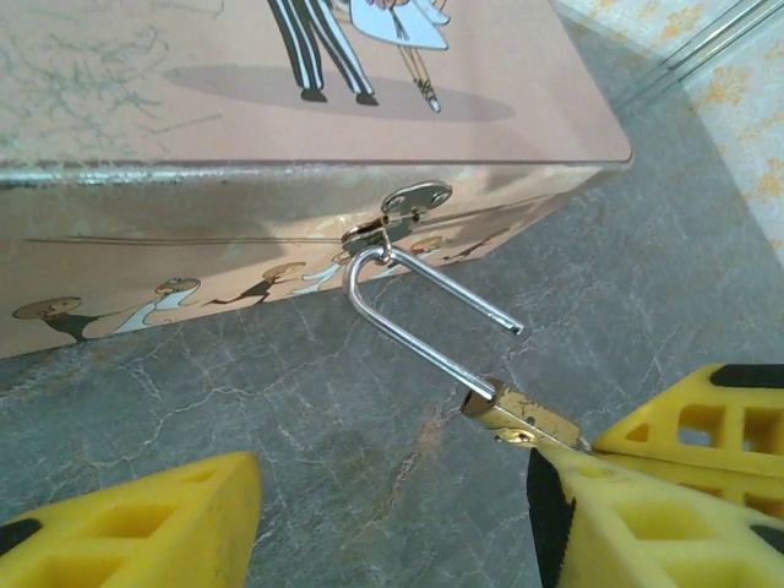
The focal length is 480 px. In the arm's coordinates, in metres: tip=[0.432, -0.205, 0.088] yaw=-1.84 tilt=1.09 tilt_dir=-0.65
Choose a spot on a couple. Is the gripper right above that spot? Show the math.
Couple: pixel (404, 23)
Where the gripper would land: (259, 506)
Offset right in the picture ≈ -0.008 m (measured parallel to the ground, though from here the point appears right of the landing spot)
Offset up in the picture ≈ 0.114 m
Picture right, in the arm's axes = (cos(yaw), sin(yaw)) = (cos(-1.84), sin(-1.84)) = (-0.266, -0.964)
Picture up, in the arm's axes = (-sin(yaw), cos(yaw)) = (0.964, -0.266)
Move = offset right * picture right + offset up * picture up = -0.008 * (-0.266, -0.964) + 0.114 * (0.964, -0.266) = (0.112, -0.023) m
Target = tip + move = (0.432, -0.205) + (0.112, -0.023) = (0.544, -0.228) m
Length of the move = sqrt(0.112^2 + (-0.023)^2) = 0.114 m
Lined up (within 0.02 m)? 0.114 >= 0.02, so no
